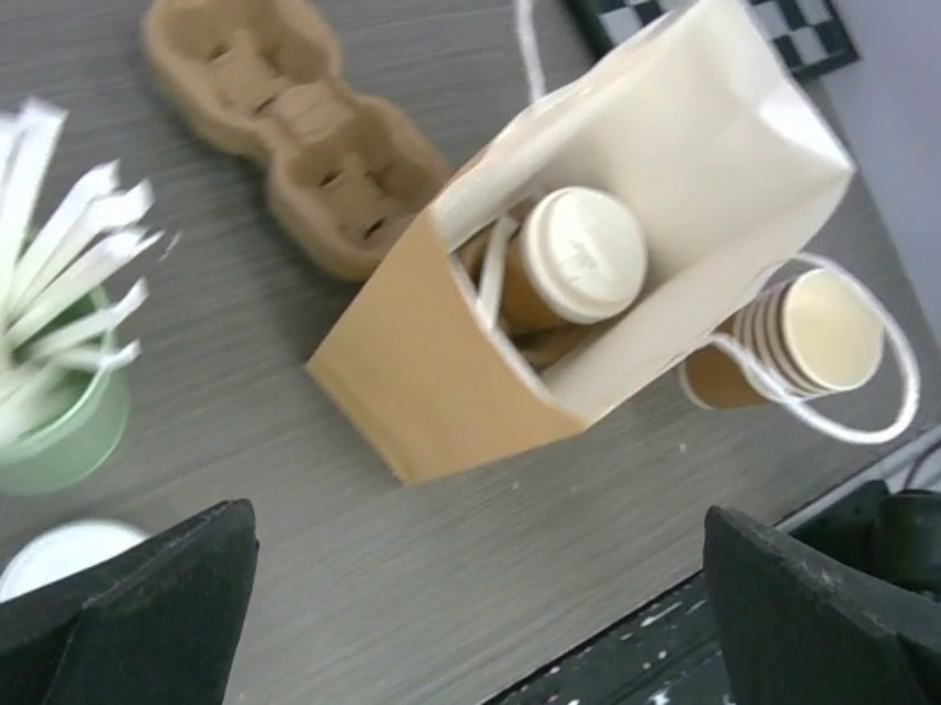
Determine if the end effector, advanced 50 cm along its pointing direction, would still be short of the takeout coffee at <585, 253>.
no
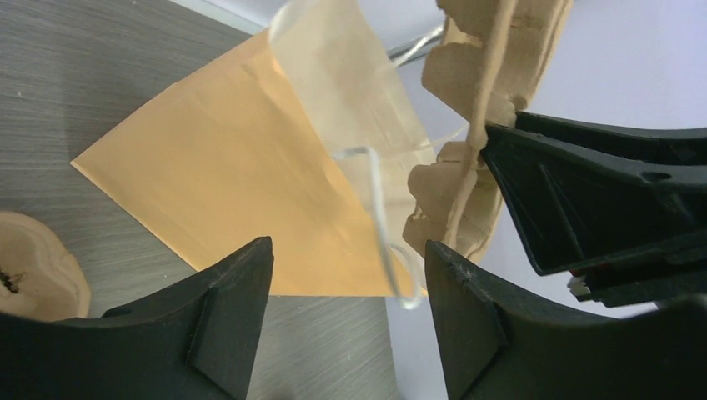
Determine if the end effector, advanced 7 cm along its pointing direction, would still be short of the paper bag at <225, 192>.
yes
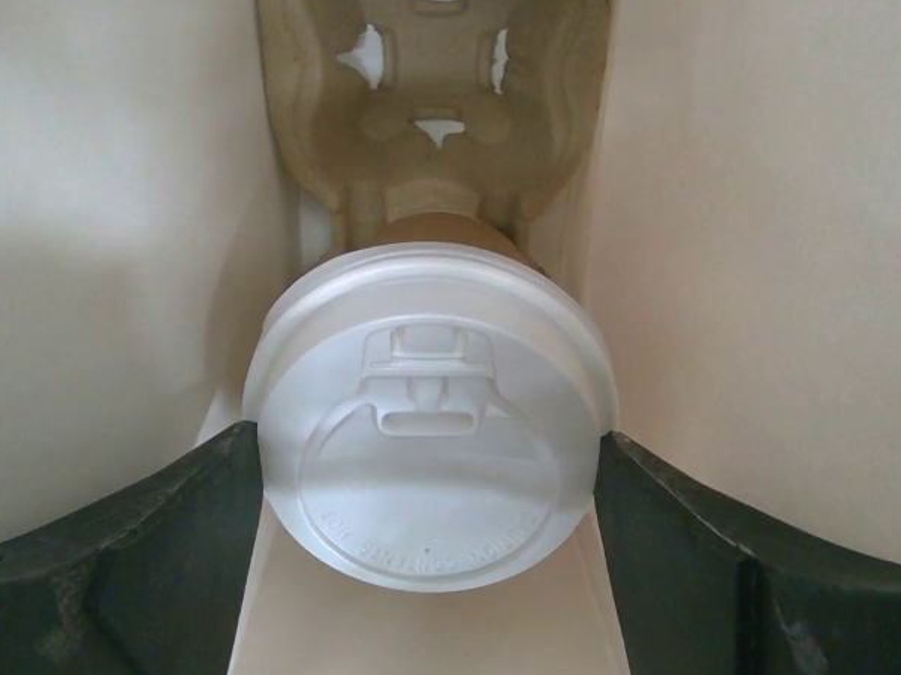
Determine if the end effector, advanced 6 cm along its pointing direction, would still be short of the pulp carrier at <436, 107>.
yes
